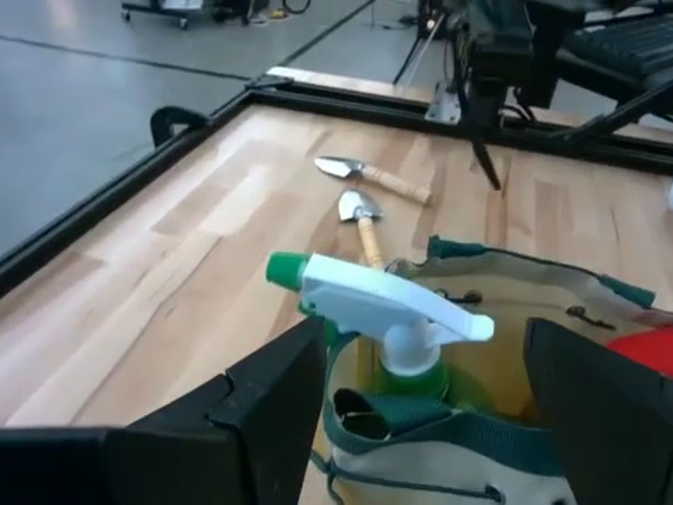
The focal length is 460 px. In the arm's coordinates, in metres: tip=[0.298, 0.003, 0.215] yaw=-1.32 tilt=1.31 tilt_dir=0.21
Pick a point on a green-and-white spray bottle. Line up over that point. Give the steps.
Green-and-white spray bottle: at (383, 302)
Going straight down, the gripper lands: below the image
Offset right in the image ≈ -0.007 m
Offset up in the image ≈ 0.058 m
Image right, in the arm's axes = (cos(yaw), sin(yaw)) = (cos(-1.32), sin(-1.32)) = (0.248, -0.969)
Image up, in the arm's axes = (-sin(yaw), cos(yaw)) = (0.969, 0.248)
Move = offset right × image right + offset up × image up = -0.007 × (0.248, -0.969) + 0.058 × (0.969, 0.248) = (0.054, 0.021) m
Target = tip + move = (0.298, 0.003) + (0.054, 0.021) = (0.352, 0.024) m
Length of the move = √(0.054² + 0.021²) = 0.058 m
Lined up already (within 0.02 m)? 0.058 ≥ 0.02, so no
